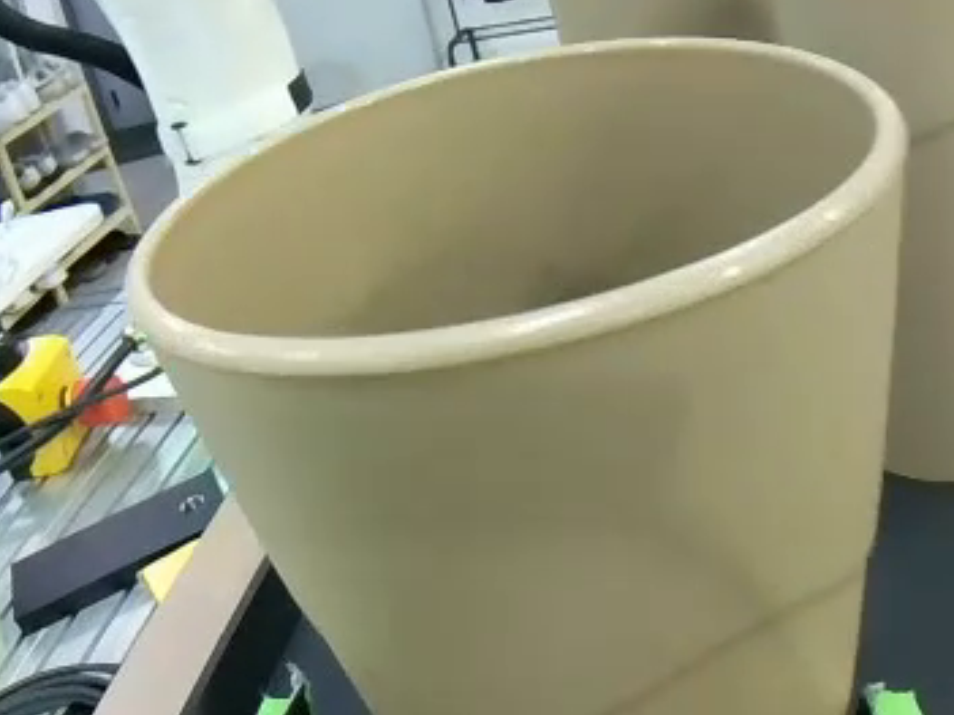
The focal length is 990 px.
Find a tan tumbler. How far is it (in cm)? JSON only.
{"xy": [523, 346], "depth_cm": 7.2}
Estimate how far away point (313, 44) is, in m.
3.826
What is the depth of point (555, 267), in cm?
15.4
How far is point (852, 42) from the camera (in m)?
0.206
